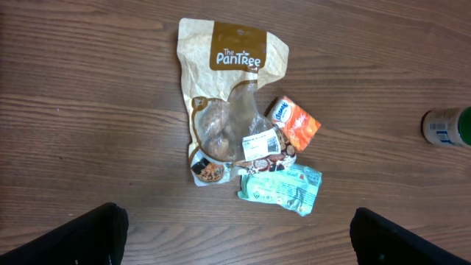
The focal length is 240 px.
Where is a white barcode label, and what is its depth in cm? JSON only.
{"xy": [260, 144], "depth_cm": 30.8}
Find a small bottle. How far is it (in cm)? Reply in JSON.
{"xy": [445, 126], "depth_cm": 40.1}
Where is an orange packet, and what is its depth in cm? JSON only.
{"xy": [299, 126], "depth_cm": 35.1}
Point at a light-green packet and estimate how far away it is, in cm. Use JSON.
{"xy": [287, 188], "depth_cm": 34.4}
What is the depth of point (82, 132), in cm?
30.6
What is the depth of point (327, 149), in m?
0.39
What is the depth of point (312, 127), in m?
0.36
